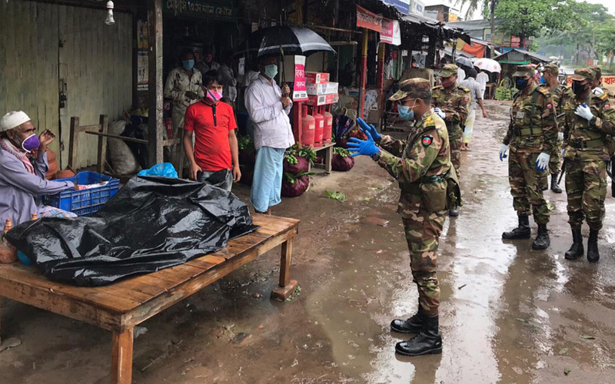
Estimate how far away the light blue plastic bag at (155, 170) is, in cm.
444.5
